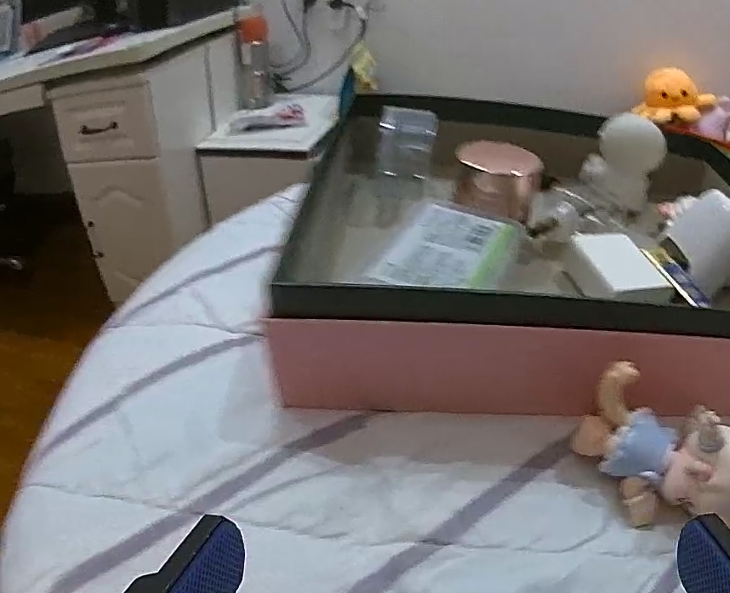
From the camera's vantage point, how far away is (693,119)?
1.011 m

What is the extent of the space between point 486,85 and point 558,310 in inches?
51.07

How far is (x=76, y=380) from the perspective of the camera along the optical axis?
0.735 feet

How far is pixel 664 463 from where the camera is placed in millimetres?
157

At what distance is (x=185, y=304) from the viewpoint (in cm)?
26.1

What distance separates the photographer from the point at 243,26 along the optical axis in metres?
1.239

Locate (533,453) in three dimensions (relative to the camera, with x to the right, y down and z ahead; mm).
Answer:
(63, 59, 185)

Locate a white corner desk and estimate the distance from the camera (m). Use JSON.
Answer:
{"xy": [111, 63], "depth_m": 0.933}

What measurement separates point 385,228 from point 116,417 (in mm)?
181

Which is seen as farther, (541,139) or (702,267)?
(541,139)

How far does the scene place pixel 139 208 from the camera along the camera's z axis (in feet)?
3.810

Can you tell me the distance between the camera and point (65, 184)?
6.077 ft

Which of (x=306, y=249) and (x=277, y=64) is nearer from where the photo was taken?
(x=306, y=249)

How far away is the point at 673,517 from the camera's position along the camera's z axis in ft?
0.516

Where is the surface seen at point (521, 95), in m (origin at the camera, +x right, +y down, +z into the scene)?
(0.396, -0.551, 1.299)

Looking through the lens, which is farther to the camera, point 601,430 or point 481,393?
point 481,393

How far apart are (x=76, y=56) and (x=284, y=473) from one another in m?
1.174

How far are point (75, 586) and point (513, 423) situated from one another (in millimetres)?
178
